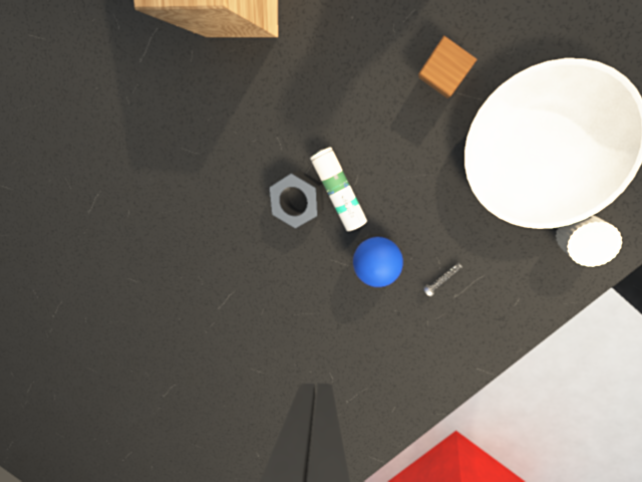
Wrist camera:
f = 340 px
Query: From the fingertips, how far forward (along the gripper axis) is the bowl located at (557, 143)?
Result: 6.6 in
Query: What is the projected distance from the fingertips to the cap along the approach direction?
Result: 5.4 in
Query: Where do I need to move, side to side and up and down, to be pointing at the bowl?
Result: 6.0 in to the right, 1.9 in up
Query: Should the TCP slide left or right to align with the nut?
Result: left
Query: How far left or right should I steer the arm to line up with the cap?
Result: 6.8 in to the right
